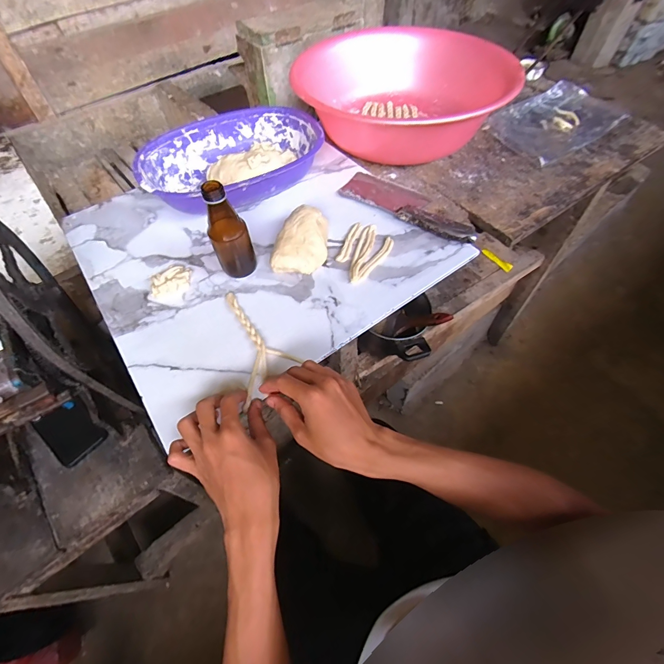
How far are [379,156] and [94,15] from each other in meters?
1.327

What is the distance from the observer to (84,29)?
3.969ft

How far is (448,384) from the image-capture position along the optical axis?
132.6cm

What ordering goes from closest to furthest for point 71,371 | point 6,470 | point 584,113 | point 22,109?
point 71,371, point 6,470, point 584,113, point 22,109

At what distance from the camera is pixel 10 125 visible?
3.978ft

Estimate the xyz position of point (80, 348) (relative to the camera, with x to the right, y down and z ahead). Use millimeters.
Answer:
(-435, 29, 599)

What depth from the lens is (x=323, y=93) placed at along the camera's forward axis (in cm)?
73.7

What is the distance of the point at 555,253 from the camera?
99.0 cm

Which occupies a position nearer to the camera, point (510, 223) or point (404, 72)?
point (510, 223)

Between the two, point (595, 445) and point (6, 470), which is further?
point (595, 445)

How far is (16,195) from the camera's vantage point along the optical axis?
975 mm

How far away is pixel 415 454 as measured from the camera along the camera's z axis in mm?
343

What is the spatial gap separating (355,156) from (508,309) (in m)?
0.864

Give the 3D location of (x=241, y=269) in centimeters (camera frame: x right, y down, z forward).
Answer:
(-13.1, -9.0, 49.8)

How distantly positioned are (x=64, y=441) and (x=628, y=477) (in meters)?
1.649

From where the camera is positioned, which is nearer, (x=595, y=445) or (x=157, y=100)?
(x=595, y=445)

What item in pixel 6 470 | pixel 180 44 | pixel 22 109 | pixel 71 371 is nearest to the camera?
pixel 71 371

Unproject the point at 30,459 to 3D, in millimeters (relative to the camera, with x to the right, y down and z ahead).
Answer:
(-514, 217, 591)

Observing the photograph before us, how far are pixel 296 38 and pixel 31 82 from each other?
97.6cm

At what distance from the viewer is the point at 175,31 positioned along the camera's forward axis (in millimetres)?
1386

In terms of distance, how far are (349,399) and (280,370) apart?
11.3 centimetres

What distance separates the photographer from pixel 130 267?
1.721ft

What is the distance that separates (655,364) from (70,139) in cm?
242.0
